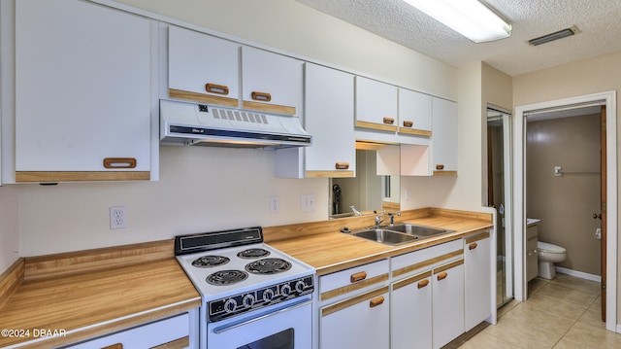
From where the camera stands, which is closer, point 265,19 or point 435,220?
point 265,19

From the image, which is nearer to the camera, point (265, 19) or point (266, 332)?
point (266, 332)

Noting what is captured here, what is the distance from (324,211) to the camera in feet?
7.69

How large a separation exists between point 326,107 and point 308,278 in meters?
1.10

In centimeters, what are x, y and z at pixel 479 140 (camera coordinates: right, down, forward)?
(165, -33, 288)

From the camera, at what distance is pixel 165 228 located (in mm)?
1683

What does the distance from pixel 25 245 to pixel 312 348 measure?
144 centimetres

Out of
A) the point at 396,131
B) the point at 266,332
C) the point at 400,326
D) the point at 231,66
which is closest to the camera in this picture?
the point at 266,332

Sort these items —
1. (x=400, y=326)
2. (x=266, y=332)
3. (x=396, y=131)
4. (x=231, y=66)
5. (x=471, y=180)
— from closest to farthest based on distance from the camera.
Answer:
(x=266, y=332) → (x=231, y=66) → (x=400, y=326) → (x=396, y=131) → (x=471, y=180)

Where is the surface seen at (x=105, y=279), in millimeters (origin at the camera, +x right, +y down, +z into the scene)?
(-952, 486, 1369)

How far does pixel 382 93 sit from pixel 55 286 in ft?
7.42

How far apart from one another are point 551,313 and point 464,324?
3.98ft

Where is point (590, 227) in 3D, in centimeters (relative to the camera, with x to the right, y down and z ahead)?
(368, 70, 389)

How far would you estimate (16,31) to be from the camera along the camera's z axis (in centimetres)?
112

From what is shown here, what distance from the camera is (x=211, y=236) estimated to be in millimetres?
1793

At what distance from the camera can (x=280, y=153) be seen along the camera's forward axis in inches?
79.7

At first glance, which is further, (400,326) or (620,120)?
(620,120)

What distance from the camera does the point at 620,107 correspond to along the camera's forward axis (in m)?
2.68

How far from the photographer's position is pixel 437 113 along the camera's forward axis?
2789mm

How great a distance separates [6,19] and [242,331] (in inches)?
59.9

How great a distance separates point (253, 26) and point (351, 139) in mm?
967

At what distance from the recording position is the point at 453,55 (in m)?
2.81

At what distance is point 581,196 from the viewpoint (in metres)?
3.94
